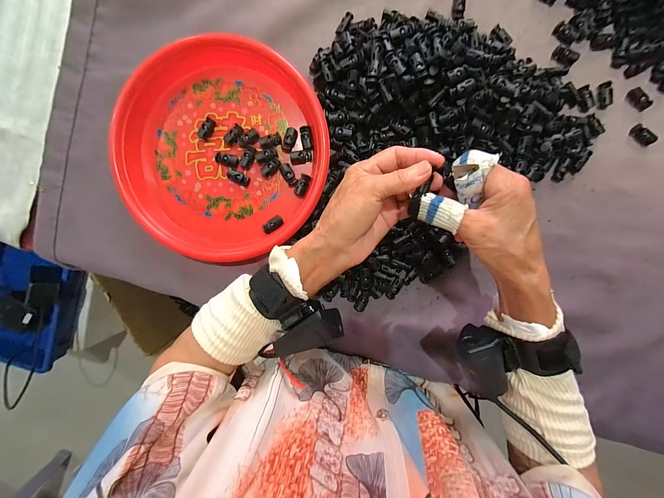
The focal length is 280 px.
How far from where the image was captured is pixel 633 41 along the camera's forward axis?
329 mm

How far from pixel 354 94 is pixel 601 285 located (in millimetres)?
390

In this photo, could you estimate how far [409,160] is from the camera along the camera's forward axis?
9.78 inches

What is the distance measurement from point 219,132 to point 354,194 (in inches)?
8.98

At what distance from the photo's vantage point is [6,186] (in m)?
0.38

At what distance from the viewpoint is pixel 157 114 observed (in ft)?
1.16

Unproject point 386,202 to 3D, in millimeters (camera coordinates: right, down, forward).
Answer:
(53, -45, 274)

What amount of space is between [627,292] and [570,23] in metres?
0.34

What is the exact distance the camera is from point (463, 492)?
20.9 centimetres

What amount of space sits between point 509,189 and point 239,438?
29.0 cm

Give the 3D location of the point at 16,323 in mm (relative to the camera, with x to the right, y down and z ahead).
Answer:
(-772, 183, 692)

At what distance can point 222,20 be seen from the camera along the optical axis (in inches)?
13.65

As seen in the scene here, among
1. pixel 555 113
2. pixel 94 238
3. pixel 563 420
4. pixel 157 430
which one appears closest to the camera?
pixel 157 430

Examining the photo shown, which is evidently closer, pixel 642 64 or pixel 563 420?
pixel 563 420

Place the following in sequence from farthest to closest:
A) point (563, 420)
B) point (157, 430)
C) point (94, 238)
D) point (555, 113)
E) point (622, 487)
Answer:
point (622, 487)
point (94, 238)
point (555, 113)
point (563, 420)
point (157, 430)

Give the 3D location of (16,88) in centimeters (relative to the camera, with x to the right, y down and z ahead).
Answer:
(-41.0, -20.8, 36.7)

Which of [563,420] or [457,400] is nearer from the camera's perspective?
[563,420]

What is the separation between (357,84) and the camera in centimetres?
32.1

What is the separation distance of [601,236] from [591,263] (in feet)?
0.12

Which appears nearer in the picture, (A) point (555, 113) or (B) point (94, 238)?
(A) point (555, 113)

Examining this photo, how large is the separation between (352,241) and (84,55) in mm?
420

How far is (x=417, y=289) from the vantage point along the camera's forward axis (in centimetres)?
37.1

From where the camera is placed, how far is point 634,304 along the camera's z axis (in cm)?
36.0
